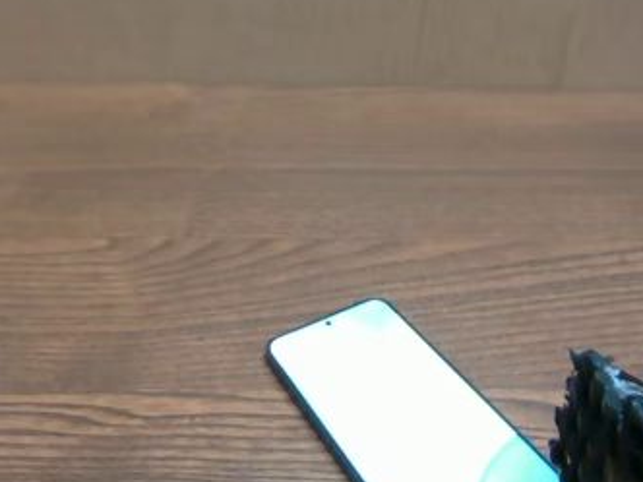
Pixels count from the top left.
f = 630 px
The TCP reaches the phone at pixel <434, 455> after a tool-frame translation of 2.7 in right, 6.1 in down and 4.5 in forward.
